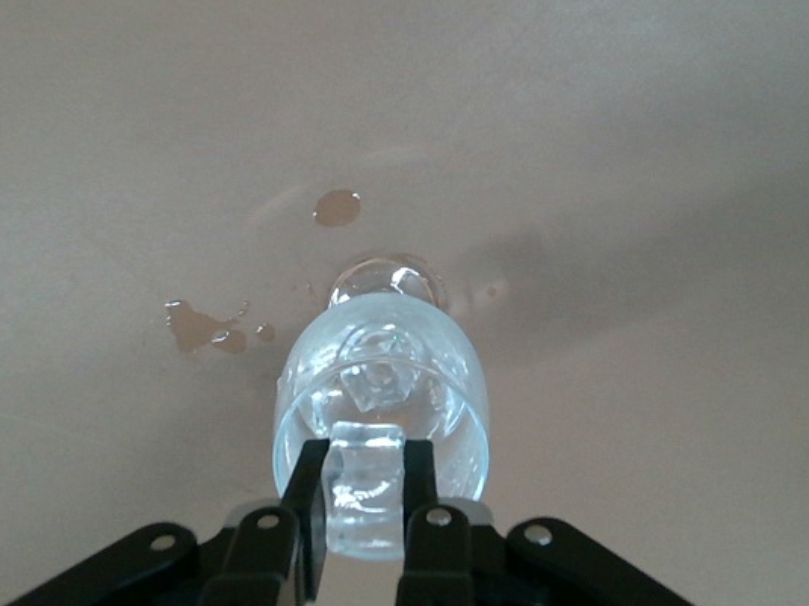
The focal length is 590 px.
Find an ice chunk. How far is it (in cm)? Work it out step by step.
Pixel: (365, 493)
Endpoints: (362, 559), (364, 425)
Size in pixels = √((364 − 362)² + (559 − 425)²) = 134 px
Actual size ≈ 3.4 cm
Distance = focal length × actual size / size in pixels = 590 × 3.4 / 134 = 15.0 cm
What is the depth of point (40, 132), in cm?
34.5
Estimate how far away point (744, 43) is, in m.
0.35
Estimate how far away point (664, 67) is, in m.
0.35
